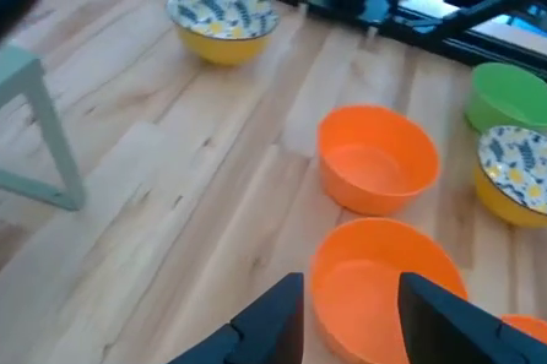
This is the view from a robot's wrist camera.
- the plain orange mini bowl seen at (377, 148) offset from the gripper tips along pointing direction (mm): 333
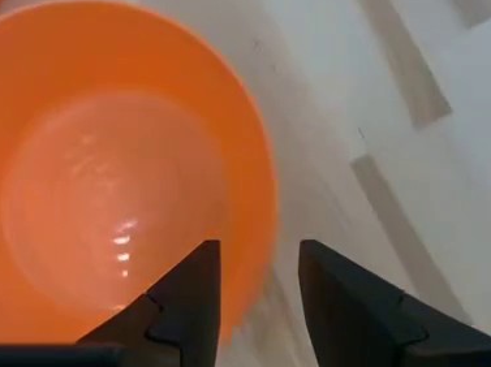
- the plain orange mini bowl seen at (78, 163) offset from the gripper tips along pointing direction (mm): 60
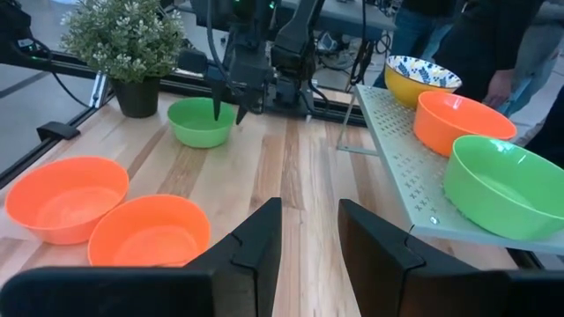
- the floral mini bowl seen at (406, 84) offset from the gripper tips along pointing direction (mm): 334
